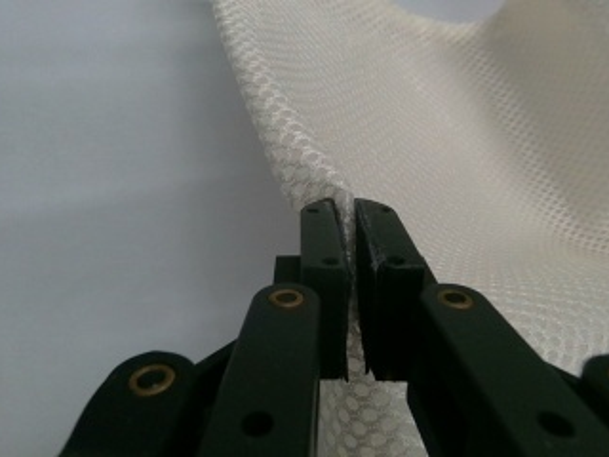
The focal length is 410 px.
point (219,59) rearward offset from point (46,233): 5 cm
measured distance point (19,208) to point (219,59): 11 cm
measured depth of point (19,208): 15 cm
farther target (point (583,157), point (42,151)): point (583,157)
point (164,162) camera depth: 18 cm
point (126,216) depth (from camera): 16 cm
